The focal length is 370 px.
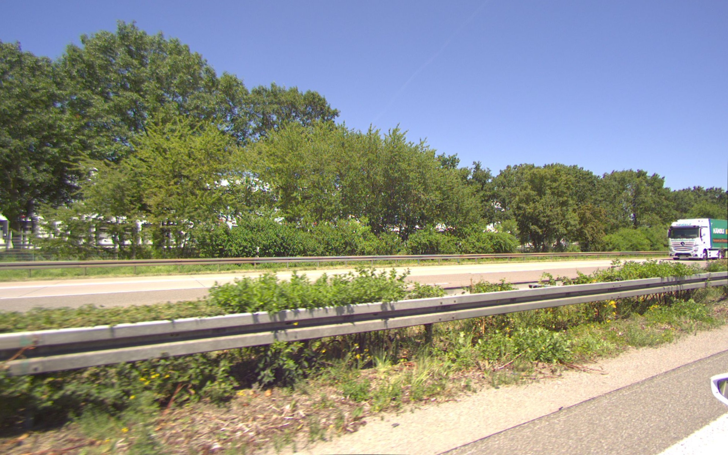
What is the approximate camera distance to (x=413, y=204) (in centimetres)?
3225

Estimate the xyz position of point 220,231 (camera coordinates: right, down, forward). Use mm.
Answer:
(-9286, 64, 23711)

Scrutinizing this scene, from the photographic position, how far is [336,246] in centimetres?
2715

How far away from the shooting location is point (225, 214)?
27.6 meters

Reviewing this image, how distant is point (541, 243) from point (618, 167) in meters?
51.8

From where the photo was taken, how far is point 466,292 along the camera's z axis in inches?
189

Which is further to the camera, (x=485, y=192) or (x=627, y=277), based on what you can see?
(x=485, y=192)

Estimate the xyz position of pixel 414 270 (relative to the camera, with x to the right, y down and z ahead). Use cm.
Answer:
(242, 194, 1890)

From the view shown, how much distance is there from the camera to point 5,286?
12.2m

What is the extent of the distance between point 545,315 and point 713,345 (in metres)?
2.10

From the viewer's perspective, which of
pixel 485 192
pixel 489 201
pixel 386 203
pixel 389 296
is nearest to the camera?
pixel 389 296

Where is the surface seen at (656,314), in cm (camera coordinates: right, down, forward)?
(533, 150, 687)

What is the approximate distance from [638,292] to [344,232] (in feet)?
69.5

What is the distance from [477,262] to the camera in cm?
2530

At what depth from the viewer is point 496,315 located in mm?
5448

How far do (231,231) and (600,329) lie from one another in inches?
869

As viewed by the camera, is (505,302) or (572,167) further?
(572,167)

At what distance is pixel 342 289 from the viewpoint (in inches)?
157

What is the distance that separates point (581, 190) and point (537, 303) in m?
63.7

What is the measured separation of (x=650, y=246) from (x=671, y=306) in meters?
54.7

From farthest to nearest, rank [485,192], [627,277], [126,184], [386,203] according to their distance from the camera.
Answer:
[485,192] > [386,203] > [126,184] > [627,277]

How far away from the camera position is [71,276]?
51.7ft

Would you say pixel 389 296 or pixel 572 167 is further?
pixel 572 167
